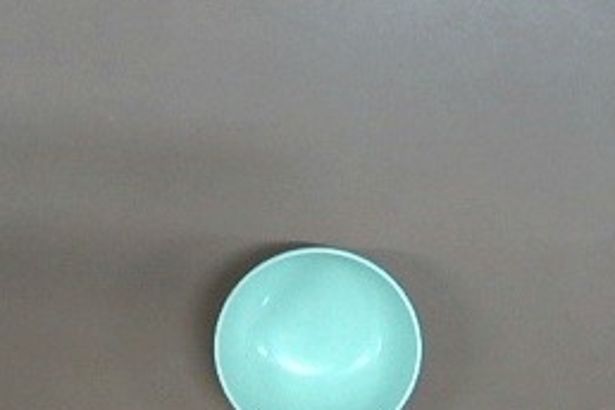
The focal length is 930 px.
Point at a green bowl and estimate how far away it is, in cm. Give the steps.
Location: (318, 337)
Edges: (215, 349), (420, 349)
Size in pixels = 420 - 215 = 205 px
Physical size: about 13.8 cm
Distance = focal length * physical size / size in pixels = 930 * 13.8 / 205 = 62.6 cm
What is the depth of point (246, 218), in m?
0.64
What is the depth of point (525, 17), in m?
0.63
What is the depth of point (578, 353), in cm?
64.5
